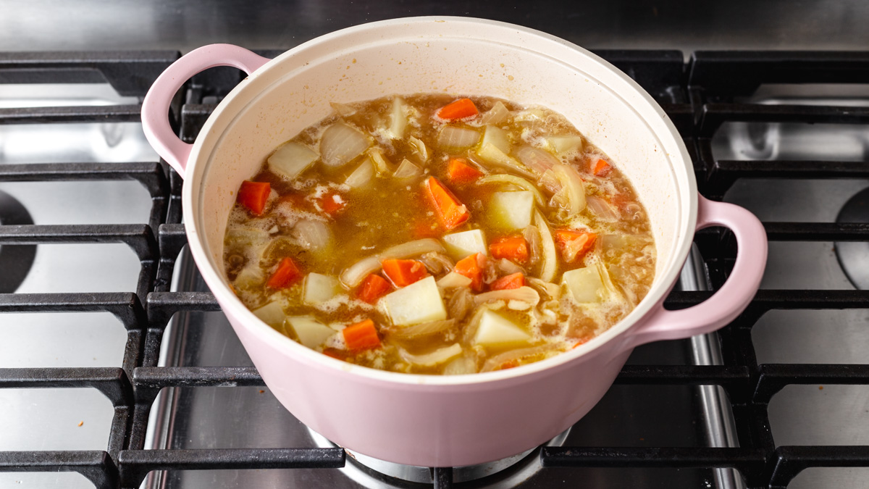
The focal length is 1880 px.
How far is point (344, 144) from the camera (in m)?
1.160
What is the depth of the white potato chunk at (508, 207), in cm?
112.6
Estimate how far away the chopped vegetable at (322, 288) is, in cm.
108.1
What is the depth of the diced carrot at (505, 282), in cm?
108.3
